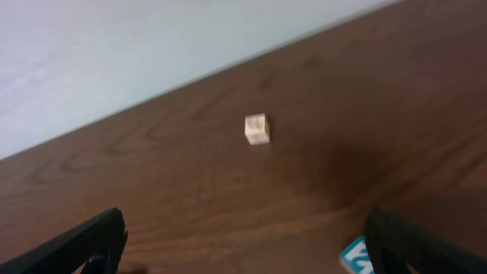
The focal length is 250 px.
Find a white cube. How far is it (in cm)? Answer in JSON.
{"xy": [257, 132], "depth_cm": 35.4}
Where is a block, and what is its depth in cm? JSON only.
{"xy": [355, 262], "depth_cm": 22.5}
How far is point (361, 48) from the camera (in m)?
0.410
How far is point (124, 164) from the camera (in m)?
0.444
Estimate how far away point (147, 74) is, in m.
0.501
